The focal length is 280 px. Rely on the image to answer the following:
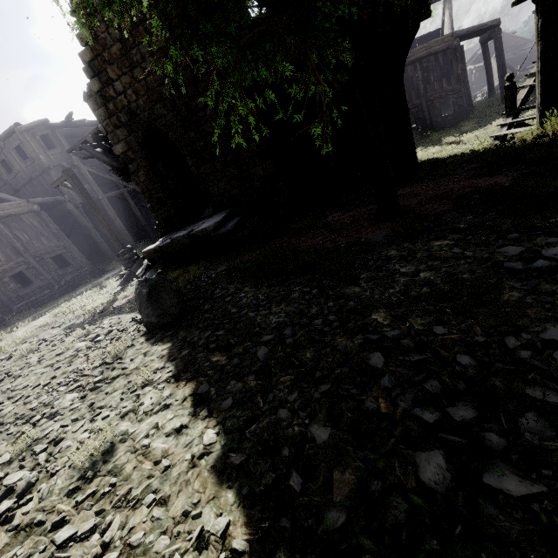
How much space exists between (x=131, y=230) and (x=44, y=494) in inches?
1068

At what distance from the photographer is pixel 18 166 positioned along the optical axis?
786 inches

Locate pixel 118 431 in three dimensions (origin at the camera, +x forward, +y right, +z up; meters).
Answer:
(3.06, -1.76, -1.67)

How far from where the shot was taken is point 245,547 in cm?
172

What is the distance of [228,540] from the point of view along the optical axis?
1.79 metres

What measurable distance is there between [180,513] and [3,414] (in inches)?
162

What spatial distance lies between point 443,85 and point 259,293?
22807mm

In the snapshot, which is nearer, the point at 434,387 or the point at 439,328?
the point at 434,387

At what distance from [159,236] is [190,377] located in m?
11.4

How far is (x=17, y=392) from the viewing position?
15.9 ft

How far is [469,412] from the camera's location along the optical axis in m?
1.98

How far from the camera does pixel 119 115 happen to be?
10719 mm

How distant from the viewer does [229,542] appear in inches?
70.0

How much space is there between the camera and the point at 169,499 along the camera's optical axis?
2166 millimetres

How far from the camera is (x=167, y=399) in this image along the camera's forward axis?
3273mm

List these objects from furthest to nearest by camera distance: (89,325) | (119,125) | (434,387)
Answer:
(119,125)
(89,325)
(434,387)

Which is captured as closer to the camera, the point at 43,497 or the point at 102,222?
the point at 43,497

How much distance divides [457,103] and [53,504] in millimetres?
26425

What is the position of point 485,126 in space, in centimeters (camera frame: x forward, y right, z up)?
(1573, 1162, 858)

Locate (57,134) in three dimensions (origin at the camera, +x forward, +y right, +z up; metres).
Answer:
(20.23, -16.03, 10.46)

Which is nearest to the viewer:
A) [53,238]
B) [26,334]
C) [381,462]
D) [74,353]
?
[381,462]

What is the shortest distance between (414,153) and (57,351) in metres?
12.6
